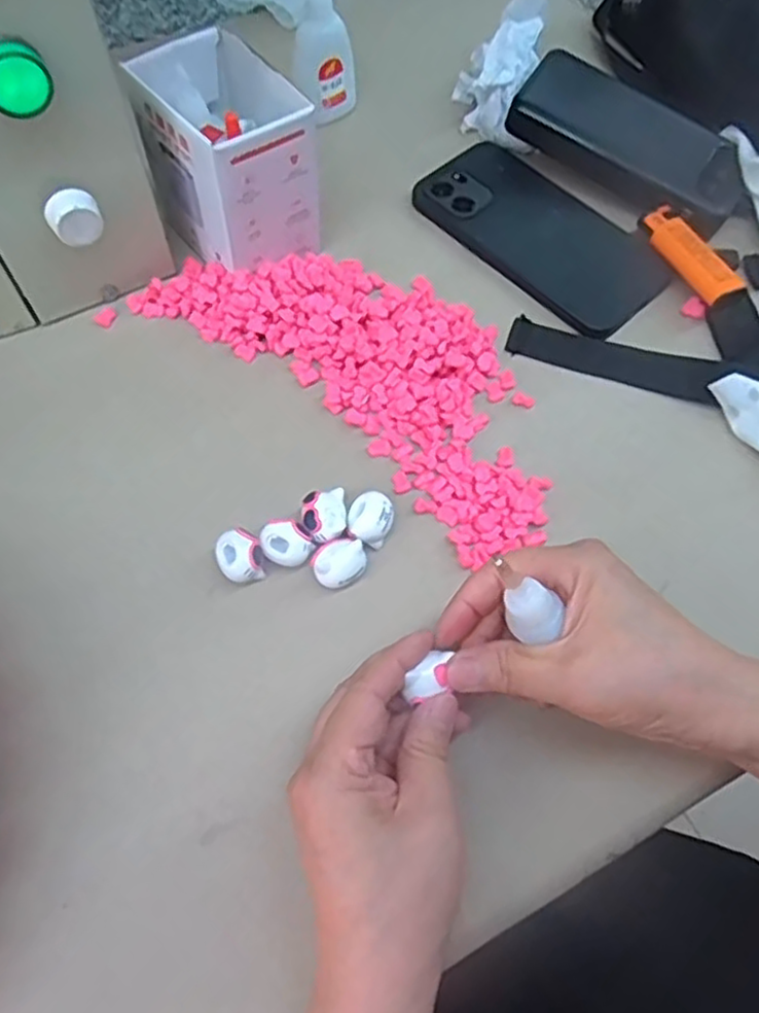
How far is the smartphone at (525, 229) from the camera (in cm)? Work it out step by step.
Edges: (449, 161), (645, 307)
Actual size across the line of sight ≈ 15.7 cm
Size in pixels = √((645 − 449)² + (307 − 161)²) = 244 px
Focal length ≈ 720 px
Distance from the camera = focal length × actual size / size in pixels = 720 × 15.7 / 244 = 46.3 cm
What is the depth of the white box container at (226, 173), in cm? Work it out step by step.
Edges: (198, 30), (268, 259)
Actual size across the line of sight ≈ 13.8 cm
Size in pixels = √((268 − 198)² + (259 − 30)²) = 239 px
Distance from the camera = focal length × actual size / size in pixels = 720 × 13.8 / 239 = 41.6 cm
